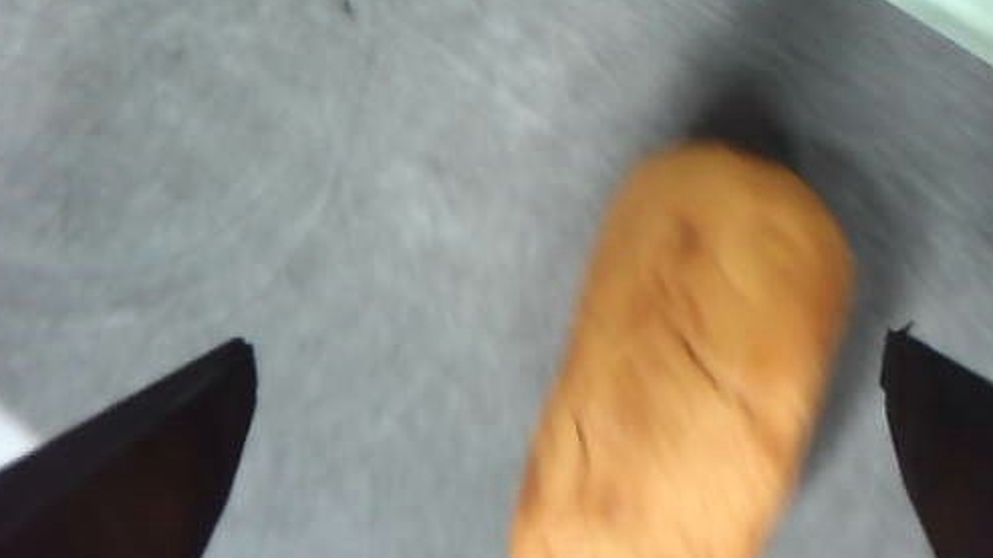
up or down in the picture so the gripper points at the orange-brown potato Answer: down
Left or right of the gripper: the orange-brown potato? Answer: right
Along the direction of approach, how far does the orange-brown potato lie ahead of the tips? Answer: 1.0 inches
